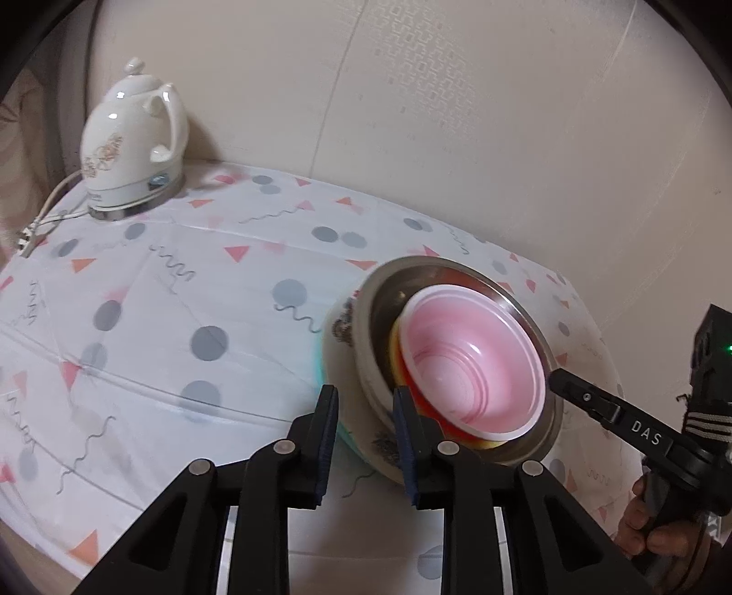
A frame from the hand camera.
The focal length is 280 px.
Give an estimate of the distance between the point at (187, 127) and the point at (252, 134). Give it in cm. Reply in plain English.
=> Best guess: 15.7 cm.
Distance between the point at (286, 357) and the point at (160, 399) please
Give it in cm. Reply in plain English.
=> Around 10.2 cm, point to point.
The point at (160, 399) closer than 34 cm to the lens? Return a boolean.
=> true
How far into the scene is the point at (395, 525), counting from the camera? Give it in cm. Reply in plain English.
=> The point at (395, 525) sits about 14.9 cm away.
